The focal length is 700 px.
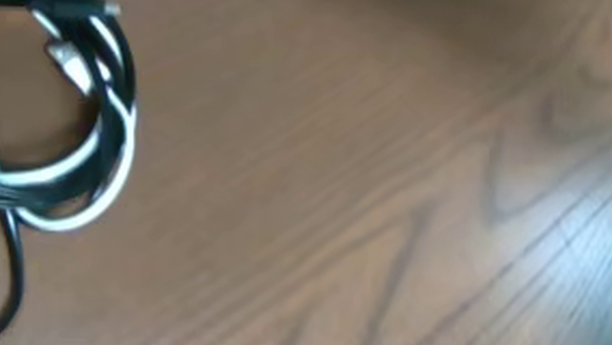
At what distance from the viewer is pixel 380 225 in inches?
15.19

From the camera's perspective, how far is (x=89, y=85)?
0.295 metres

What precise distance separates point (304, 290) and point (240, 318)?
39 millimetres

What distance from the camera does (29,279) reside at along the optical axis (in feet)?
0.898

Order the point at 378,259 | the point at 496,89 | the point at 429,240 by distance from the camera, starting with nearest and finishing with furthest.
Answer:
the point at 378,259
the point at 429,240
the point at 496,89

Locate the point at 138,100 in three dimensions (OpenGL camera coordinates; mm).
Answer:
(-76, 33, -318)

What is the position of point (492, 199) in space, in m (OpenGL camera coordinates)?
(0.117, -0.017, -0.446)

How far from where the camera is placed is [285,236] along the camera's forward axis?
0.349 m

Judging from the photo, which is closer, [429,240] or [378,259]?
[378,259]

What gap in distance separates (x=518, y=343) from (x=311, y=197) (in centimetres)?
17.1

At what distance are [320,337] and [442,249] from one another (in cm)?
10.4

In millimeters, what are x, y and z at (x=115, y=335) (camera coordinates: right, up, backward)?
(-79, -68, -289)

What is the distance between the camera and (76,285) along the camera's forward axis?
0.932 ft

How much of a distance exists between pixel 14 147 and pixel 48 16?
57 mm

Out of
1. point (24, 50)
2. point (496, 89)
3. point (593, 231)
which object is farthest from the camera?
point (593, 231)

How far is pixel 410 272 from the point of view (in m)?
0.392

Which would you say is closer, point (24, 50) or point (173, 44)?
point (24, 50)

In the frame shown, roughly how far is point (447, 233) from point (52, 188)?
235mm

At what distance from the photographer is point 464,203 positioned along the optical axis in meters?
0.430

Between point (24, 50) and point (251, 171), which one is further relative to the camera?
point (251, 171)

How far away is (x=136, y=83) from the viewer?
318 millimetres

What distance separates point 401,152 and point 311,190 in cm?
7.2

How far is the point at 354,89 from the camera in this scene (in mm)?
397
